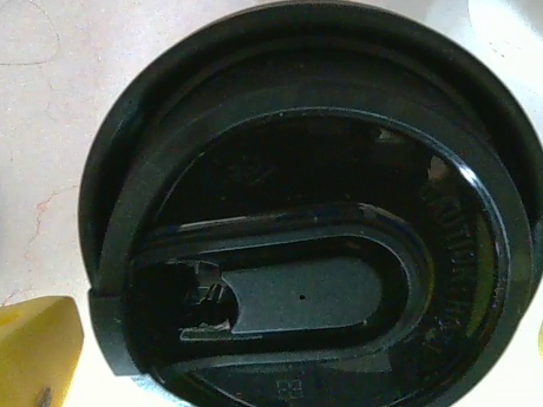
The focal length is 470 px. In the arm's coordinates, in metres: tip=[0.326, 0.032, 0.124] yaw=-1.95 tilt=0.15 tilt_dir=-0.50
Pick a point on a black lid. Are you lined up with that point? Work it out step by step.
Black lid: pixel (315, 211)
Where the gripper would land: (311, 321)
Offset right in the picture ≈ 0.000 m
Offset up in the picture ≈ 0.029 m
Picture right, in the arm's axes = (cos(yaw), sin(yaw)) = (cos(-1.95), sin(-1.95)) = (-0.370, -0.929)
Picture up, in the arm's axes = (-sin(yaw), cos(yaw)) = (0.929, -0.370)
Move = offset right * picture right + offset up * picture up = 0.000 * (-0.370, -0.929) + 0.029 * (0.929, -0.370) = (0.027, -0.011) m
Goal = tip + move = (0.326, 0.032) + (0.027, -0.011) = (0.353, 0.021) m
Length of the move = sqrt(0.027^2 + (-0.011)^2) = 0.029 m
Lined up (within 0.02 m)? 0.029 >= 0.02, so no
